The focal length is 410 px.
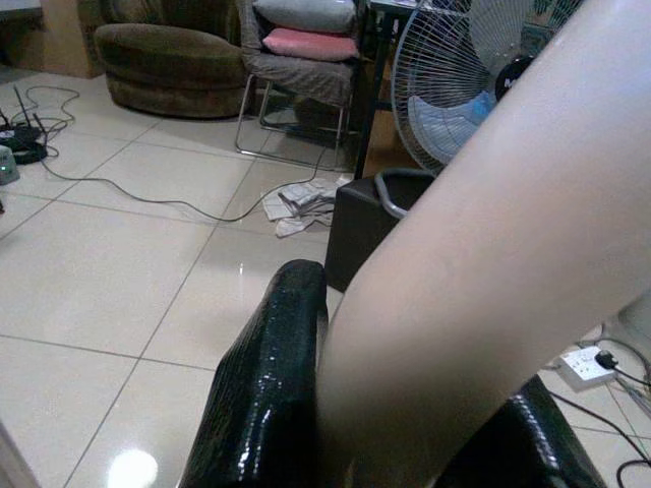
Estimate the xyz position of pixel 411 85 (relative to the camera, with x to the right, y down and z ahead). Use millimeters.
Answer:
(157, -282, 760)

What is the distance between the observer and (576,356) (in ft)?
3.07

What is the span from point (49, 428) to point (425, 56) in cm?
92.1

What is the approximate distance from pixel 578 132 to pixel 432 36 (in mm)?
743

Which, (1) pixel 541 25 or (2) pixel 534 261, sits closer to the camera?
(2) pixel 534 261

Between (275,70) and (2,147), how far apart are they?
0.91m

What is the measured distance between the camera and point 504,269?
2.67 inches

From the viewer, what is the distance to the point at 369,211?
0.89m

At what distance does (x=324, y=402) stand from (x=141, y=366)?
0.86 meters

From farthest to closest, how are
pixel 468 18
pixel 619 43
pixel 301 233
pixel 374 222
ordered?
pixel 301 233 > pixel 374 222 > pixel 468 18 > pixel 619 43

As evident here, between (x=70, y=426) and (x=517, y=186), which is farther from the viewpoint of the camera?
(x=70, y=426)

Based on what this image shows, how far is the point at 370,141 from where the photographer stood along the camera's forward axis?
1093mm

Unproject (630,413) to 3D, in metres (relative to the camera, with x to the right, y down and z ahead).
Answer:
(0.637, 0.366, 0.863)

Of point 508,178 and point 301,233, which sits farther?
point 301,233

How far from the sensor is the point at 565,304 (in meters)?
0.07

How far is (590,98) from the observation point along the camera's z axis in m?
0.06

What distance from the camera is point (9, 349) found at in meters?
0.81

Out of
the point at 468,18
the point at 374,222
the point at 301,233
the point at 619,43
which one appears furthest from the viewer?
the point at 301,233

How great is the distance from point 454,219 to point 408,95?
2.474 feet

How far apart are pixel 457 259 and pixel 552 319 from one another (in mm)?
18

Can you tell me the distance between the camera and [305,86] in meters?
1.48

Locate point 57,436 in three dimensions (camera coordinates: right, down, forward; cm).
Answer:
(-45.7, 33.7, 69.8)

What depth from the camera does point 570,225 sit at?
0.204 feet
